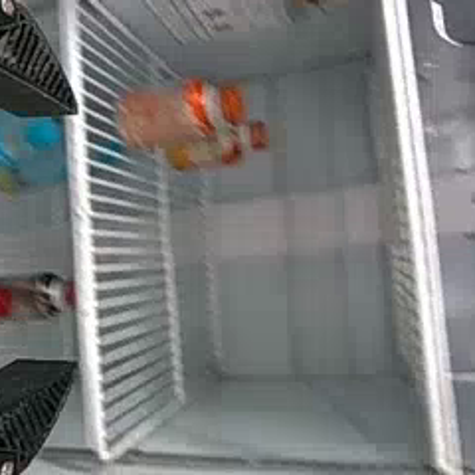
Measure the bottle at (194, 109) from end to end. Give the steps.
Physical size ≈ 13.1 cm
Opposite edges: (118, 124), (242, 100)
Size in the image = √((242 - 118)² + (124 - 100)²) = 126 px
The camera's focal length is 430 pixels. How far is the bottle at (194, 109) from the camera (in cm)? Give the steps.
Depth = focal length × physical size / size in the image = 430 × 13.1 / 126 = 44.7 cm
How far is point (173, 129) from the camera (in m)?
0.44
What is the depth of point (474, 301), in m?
0.60
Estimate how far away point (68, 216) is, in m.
0.80
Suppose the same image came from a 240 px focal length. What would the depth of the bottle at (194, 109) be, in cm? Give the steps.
Depth = focal length × physical size / size in the image = 240 × 13.1 / 126 = 25.0 cm
